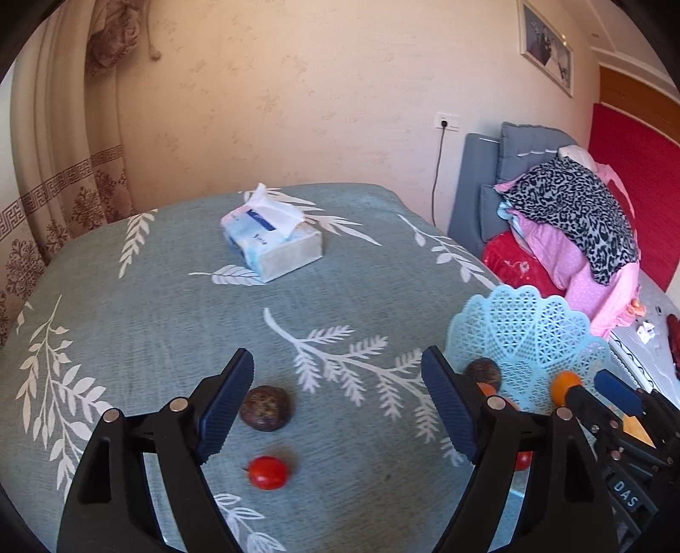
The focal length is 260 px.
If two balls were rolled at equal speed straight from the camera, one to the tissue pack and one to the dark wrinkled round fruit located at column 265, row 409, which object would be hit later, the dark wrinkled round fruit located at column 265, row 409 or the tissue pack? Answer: The tissue pack
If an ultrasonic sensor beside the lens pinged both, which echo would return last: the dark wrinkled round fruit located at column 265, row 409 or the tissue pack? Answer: The tissue pack
